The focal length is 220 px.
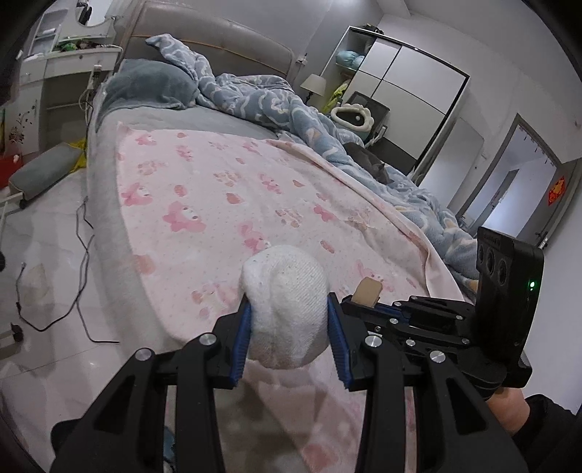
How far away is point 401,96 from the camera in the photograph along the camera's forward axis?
167.1 centimetres

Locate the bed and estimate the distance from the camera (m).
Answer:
[233,189], 0.367 m

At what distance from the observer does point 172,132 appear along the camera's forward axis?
0.450 m

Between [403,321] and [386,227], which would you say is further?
[386,227]

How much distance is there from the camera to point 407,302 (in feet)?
0.576

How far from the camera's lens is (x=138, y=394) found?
0.043 meters

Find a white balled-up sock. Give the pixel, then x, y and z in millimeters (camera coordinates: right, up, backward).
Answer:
(286,306), at (-2, -31, -105)

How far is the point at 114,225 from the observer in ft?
0.792

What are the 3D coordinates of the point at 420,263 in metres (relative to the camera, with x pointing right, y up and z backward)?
(0.266, -0.045, -0.398)

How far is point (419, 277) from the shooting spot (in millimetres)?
396

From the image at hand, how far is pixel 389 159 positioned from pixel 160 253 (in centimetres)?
223.0

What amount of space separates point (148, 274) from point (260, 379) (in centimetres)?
15.2

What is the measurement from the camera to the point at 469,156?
1716 mm

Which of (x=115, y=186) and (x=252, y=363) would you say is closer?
(x=252, y=363)

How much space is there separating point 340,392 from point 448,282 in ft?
1.068

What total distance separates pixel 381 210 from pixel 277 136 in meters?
0.556

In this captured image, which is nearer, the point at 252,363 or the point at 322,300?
the point at 322,300

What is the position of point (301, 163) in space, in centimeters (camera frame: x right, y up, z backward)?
(3.3, 20.8, -57.4)

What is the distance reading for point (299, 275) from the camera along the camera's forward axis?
11.3cm
